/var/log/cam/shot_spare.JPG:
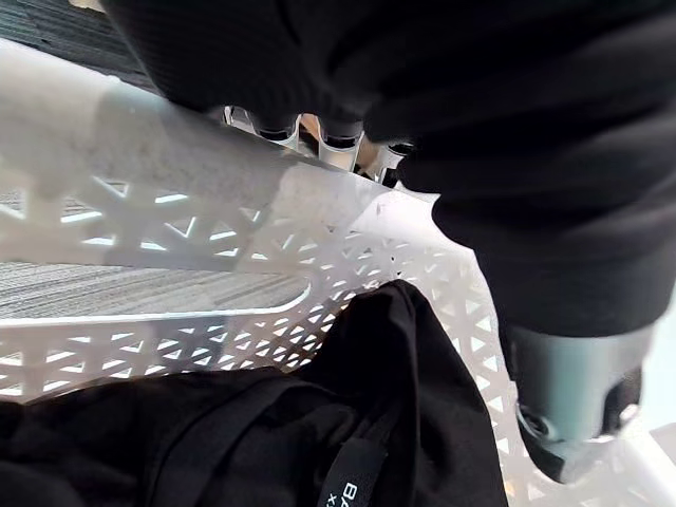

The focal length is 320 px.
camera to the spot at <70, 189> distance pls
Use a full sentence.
The z-distance from the camera to the spot at <70, 189> is 7.3 cm.
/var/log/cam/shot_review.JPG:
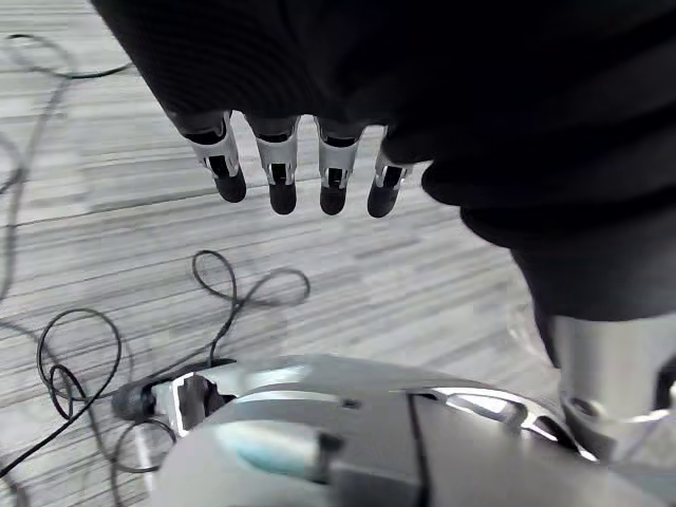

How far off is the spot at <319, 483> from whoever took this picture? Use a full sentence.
The depth of the spot at <319, 483> is 12.2 cm.
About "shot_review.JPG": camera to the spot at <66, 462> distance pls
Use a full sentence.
The distance from the camera to the spot at <66, 462> comes out to 45.0 cm.
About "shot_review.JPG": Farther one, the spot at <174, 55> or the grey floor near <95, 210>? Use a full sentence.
Seen from the camera, of the spot at <174, 55> and the grey floor near <95, 210> the further one is the grey floor near <95, 210>.
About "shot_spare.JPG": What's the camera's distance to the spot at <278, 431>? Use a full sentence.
The spot at <278, 431> sits 14.7 cm from the camera.
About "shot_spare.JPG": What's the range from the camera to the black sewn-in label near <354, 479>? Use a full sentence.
From where the picture was taken, the black sewn-in label near <354, 479> is about 13.4 cm away.
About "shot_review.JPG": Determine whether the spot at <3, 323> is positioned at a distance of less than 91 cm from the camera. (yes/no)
Yes.
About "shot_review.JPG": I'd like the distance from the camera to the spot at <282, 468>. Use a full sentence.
The spot at <282, 468> appears at a camera distance of 12.9 cm.
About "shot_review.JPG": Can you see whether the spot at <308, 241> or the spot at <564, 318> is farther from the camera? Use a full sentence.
In terms of distance to the camera, between the spot at <308, 241> and the spot at <564, 318> the larger belongs to the spot at <308, 241>.
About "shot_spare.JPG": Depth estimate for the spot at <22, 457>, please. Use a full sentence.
The spot at <22, 457> has a depth from the camera of 11.2 cm.
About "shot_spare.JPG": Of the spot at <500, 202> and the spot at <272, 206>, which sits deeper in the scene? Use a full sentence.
Comparing how far the spot at <500, 202> and the spot at <272, 206> are from the camera, the farther is the spot at <272, 206>.
